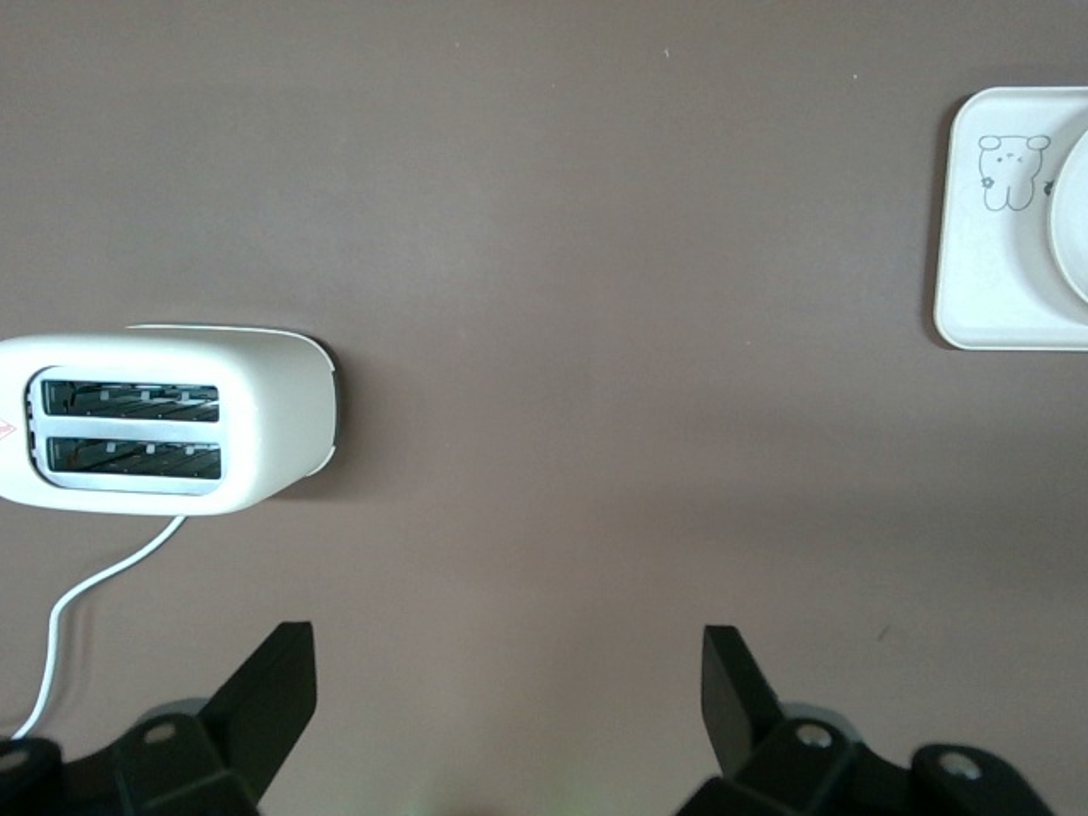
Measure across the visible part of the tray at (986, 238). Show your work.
Physical span ≈ 22.3 cm
Opposite edges: (1010, 87), (1010, 349)
Span in the image = 349 − 87 = 262 px
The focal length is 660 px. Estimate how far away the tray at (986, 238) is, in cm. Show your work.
Distance = focal length × physical span / span in the image = 660 × 22.3 / 262 = 56.2 cm
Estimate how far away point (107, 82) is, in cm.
58.3
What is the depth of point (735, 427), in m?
0.612
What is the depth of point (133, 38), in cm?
57.7
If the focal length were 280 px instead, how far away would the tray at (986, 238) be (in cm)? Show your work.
Distance = focal length × physical span / span in the image = 280 × 22.3 / 262 = 23.8 cm
